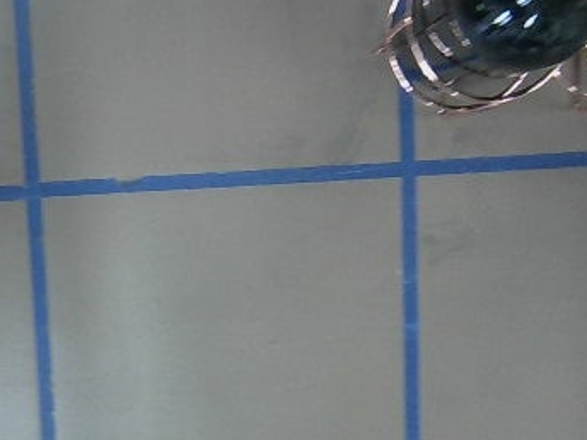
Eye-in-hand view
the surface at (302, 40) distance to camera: 0.513 m.
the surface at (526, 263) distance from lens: 0.530 m.
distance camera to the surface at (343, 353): 0.527 m.
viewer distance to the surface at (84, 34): 0.505 m.
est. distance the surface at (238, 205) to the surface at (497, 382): 0.209 m.
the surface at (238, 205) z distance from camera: 0.517 m.
